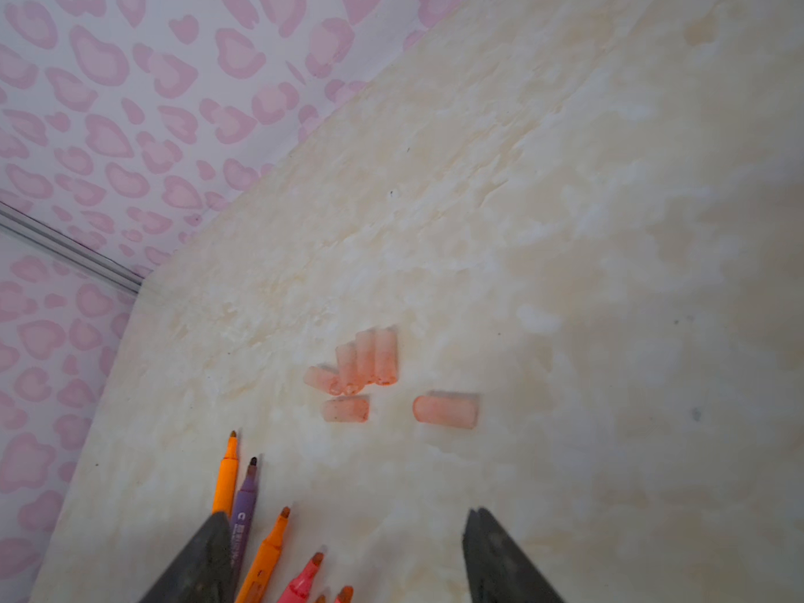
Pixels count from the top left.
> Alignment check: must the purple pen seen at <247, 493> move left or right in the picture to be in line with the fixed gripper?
right
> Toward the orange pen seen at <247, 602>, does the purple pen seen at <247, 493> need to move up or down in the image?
down
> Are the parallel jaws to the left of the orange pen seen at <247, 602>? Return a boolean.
false
